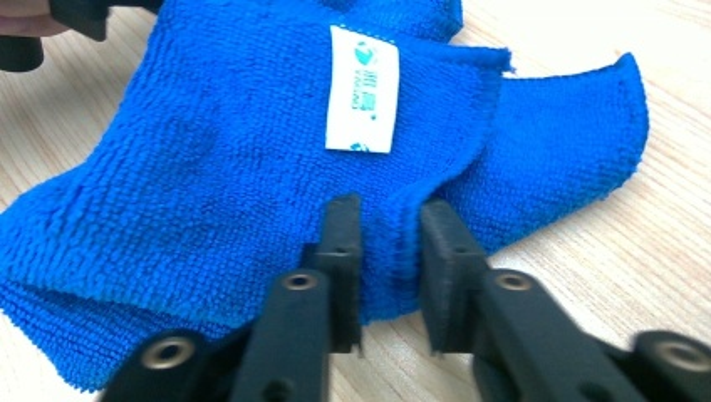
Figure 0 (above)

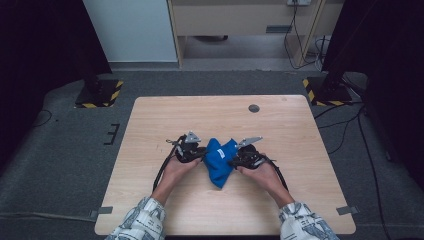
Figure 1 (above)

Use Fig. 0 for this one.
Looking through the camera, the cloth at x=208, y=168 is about 8.6 centimeters away.
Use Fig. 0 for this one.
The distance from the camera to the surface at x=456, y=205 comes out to 9.6 centimeters.
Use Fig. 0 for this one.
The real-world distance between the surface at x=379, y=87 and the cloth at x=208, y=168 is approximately 4.9 centimeters.
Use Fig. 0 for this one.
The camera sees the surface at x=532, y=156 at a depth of 9.6 centimeters.
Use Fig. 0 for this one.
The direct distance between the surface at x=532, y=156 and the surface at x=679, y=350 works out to 5.5 centimeters.
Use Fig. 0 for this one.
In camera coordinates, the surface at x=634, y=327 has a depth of 10.3 centimeters.
